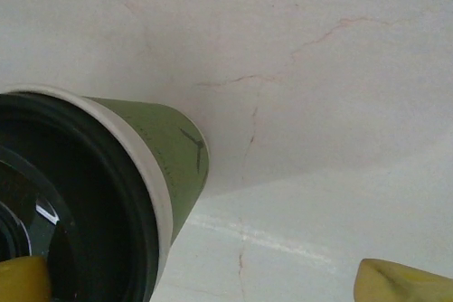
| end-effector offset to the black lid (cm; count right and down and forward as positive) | [-4.7, -2.6, 0.7] |
